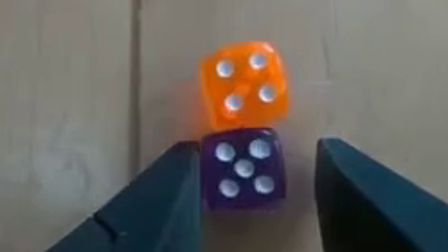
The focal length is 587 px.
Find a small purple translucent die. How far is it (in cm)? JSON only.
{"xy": [243, 168], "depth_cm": 10.2}
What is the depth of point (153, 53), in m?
0.116
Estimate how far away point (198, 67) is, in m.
0.116
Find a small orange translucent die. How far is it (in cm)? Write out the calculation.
Pixel: (247, 87)
Opposite edges: (200, 89), (287, 81)
Size in the image = sqrt((287 - 200)**2 + (89 - 81)**2) = 87 px
Real size ~ 1.6 cm
Distance = focal length * real size / size in the image = 587 * 1.6 / 87 = 10.8 cm
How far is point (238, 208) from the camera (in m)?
0.101
